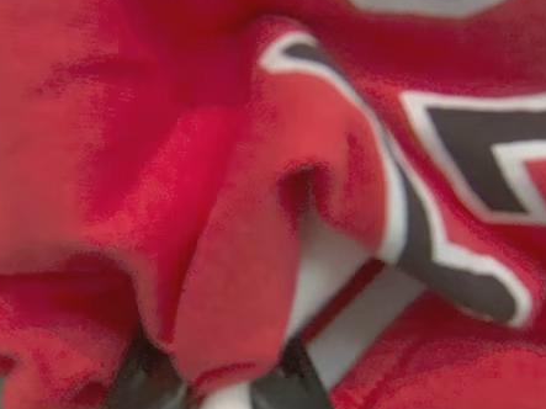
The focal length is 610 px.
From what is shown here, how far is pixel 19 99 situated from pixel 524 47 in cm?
6.1

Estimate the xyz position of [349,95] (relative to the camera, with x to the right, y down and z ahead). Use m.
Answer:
(0.009, -0.012, 0.073)

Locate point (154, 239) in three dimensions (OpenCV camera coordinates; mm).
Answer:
(-15, 4, 73)

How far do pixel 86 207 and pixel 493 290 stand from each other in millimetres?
53

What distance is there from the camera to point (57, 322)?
3.43 inches

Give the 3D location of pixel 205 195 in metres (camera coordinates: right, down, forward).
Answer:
(-0.009, -0.001, 0.076)

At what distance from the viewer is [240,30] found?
0.254 feet

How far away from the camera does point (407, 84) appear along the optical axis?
0.082 metres

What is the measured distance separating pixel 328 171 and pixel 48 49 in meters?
0.035

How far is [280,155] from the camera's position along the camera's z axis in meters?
0.068

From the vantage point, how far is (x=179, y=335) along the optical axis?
75 millimetres

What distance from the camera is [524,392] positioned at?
0.095m

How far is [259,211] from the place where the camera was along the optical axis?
70 millimetres

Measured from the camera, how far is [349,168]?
0.070 meters

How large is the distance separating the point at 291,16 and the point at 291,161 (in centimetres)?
2.1

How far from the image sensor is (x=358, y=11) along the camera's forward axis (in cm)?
7.6

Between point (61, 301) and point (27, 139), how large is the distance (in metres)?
0.029
